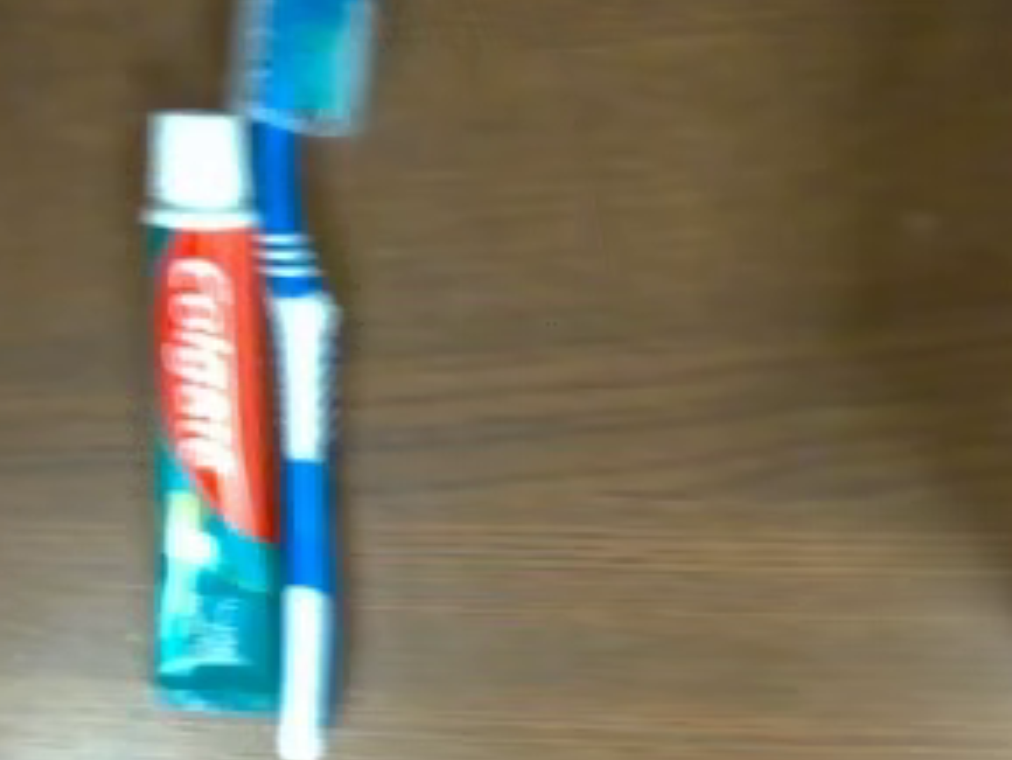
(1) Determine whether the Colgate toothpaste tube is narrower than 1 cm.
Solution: no
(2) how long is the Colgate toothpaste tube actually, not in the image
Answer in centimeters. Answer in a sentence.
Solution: A ruler laid along the Colgate toothpaste tube would read about 13.9 cm.
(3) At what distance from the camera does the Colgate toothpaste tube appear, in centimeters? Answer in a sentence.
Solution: The range from the camera to the Colgate toothpaste tube is 24.9 cm.
